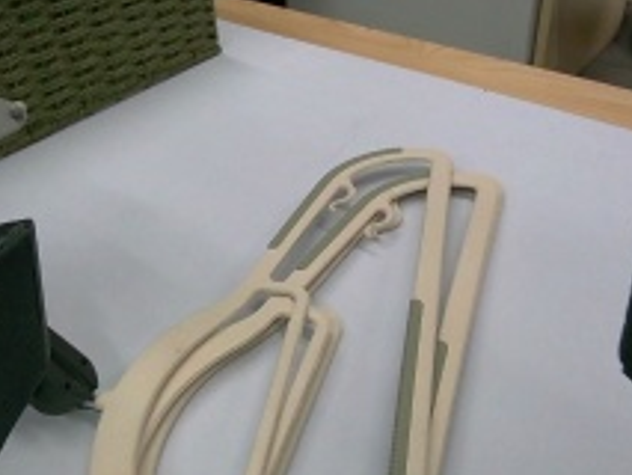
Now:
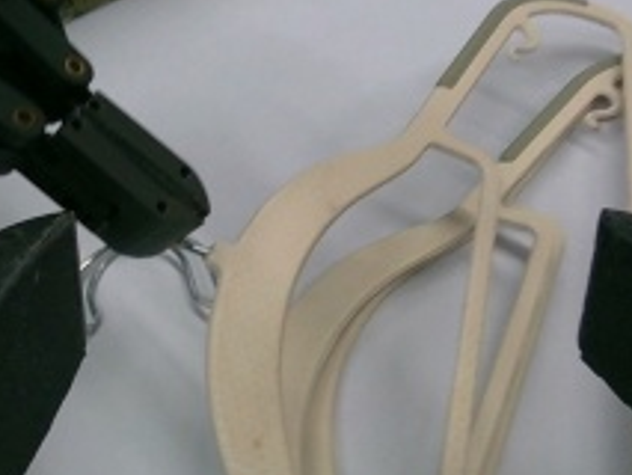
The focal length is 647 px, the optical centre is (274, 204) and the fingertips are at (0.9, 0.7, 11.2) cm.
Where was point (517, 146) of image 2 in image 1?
[310, 257]
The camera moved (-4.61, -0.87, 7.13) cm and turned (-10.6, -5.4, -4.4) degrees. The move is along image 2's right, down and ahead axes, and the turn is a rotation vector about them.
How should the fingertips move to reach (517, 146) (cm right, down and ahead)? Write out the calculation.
Match in image 1: (310, 257)
Lens distortion: small
Without the rotation = (310, 257) rotated by (10.6, 5.4, 4.4) degrees = (372, 142)
Shift in x = 372 - 517 = -145 px
Pixels from centre = 372 - 274 = 98 px
Depth = (focal length × move right - pixels from centre × move ahead) / shift = (647 × (-4.61) - 98 × 7.13) / (-145) = (-2982.67 - 698.74) / (-145) = -3681.41 / (-145) = 25.4 cm
Right of the camera = (x - centre x) × depth / focal length = (517 - 274) × 25.4 / 647 = 9.5 cm
Down from the camera = (y - centre y) × depth / focal length = (146 - 204) × 25.4 / 647 = -2.3 cm
Offset = (right, down, depth) - fingertips = (9.5, -2.3, 25.4) - (0.9, 0.7, 11.2) = (8.6, -3.0, 14.2) cm
Is that point where the fingertips would close? no
